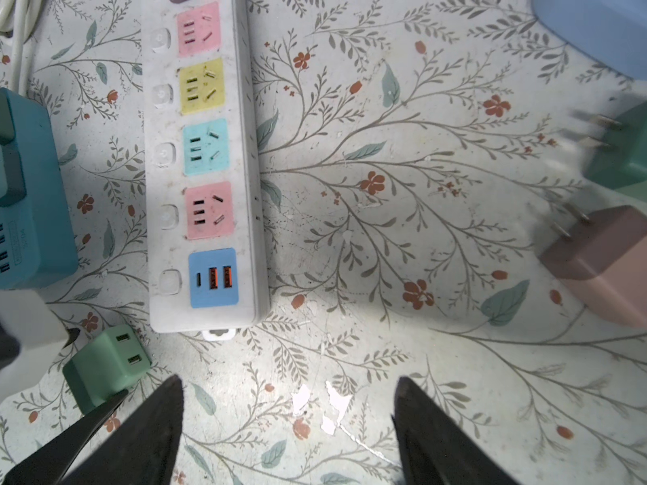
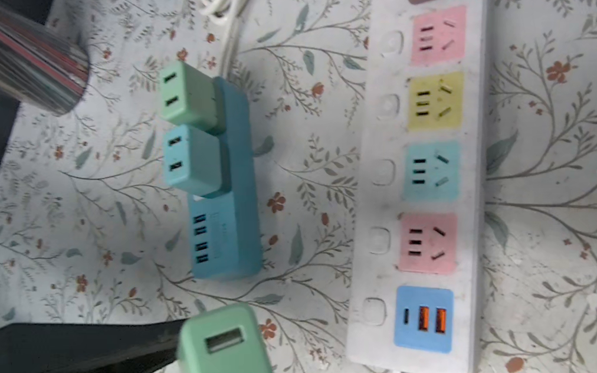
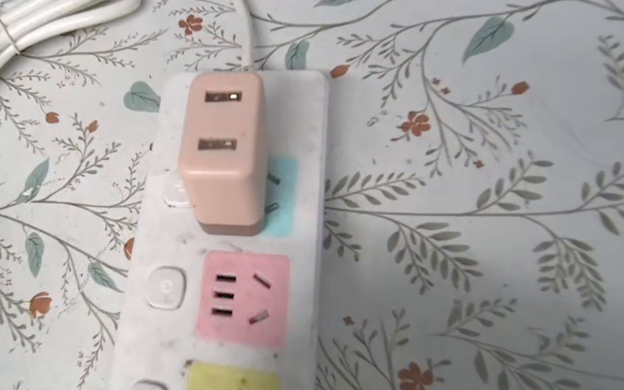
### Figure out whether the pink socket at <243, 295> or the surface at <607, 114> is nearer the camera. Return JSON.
{"answer": "pink socket at <243, 295>"}

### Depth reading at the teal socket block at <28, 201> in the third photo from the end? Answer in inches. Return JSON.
{"answer_in": 7.3}

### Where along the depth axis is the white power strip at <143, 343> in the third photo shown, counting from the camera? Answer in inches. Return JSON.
{"answer_in": 5.9}

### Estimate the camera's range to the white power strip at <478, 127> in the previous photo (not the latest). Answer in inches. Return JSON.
{"answer_in": 9.2}

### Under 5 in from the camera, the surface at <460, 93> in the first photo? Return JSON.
{"answer": false}

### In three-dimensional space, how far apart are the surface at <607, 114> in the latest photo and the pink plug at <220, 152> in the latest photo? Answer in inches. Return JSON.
{"answer_in": 7.5}

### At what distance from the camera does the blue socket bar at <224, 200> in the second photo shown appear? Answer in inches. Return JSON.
{"answer_in": 12.7}

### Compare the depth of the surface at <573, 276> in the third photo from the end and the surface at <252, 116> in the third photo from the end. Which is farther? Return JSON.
{"answer": "surface at <252, 116> in the third photo from the end"}

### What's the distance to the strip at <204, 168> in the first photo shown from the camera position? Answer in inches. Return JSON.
{"answer_in": 6.9}

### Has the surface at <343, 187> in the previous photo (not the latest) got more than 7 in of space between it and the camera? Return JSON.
{"answer": true}

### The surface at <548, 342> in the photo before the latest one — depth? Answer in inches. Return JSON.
{"answer_in": 8.4}

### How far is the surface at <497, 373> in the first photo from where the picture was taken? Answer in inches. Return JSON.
{"answer_in": 7.2}

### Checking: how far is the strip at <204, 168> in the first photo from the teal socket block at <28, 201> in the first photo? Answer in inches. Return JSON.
{"answer_in": 6.0}

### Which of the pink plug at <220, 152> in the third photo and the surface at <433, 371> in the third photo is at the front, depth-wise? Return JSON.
{"answer": "pink plug at <220, 152> in the third photo"}

